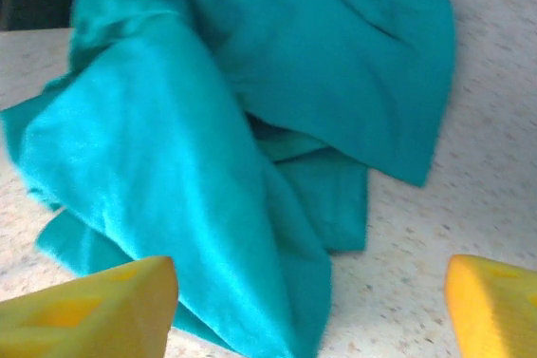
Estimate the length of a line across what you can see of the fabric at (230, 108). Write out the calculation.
Physical size: about 20.4 cm
Edge pixels: (74, 10), (365, 193)
Apparent size = sqrt((365 - 74)^2 + (193 - 10)^2) = 344 px
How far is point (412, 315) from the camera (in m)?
0.207
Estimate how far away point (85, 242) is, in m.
0.222
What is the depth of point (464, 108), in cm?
22.3
